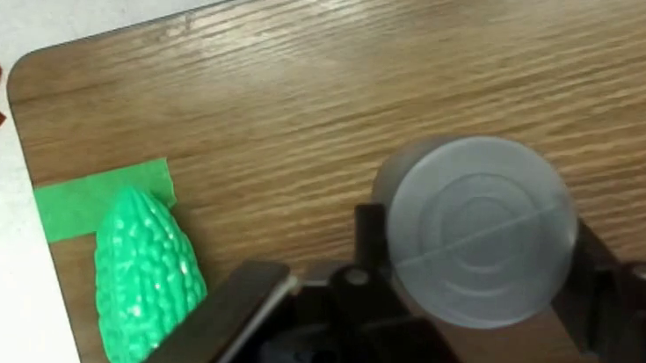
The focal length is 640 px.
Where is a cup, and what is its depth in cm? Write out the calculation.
Pixel: (482, 228)
Edge pixels: (458, 137), (504, 326)
Apparent span = √((504 - 458)² + (326 - 137)²) = 195 px
Real span ≈ 4.4 cm
Distance = focal length × real span / apparent span = 640 × 4.4 / 195 = 14.4 cm
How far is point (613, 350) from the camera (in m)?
0.13
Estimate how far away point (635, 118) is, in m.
0.27
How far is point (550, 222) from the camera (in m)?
0.14
